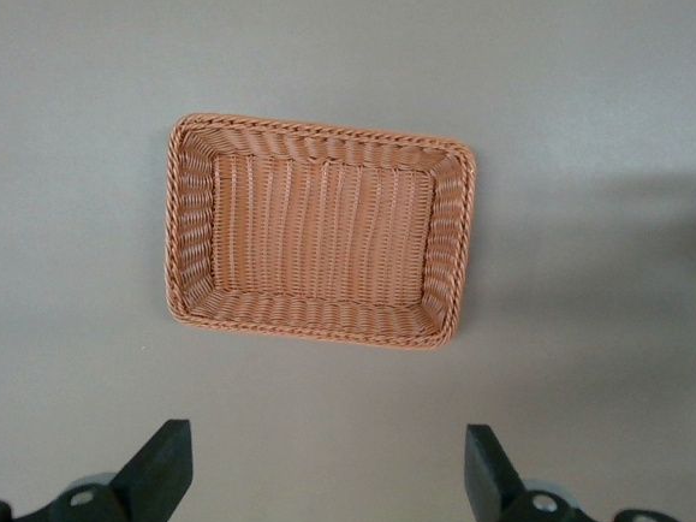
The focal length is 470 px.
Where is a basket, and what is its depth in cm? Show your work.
Position in the image: (313, 231)
Edges: (167, 216), (468, 246)
Size in pixels = sqrt((468 - 167)^2 + (246 - 216)^2) = 302 px
Actual size: about 34.6 cm
Depth = focal length * actual size / size in pixels = 470 * 34.6 / 302 = 53.8 cm
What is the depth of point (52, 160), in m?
0.579
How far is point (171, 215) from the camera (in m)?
0.530
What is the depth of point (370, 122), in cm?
57.1
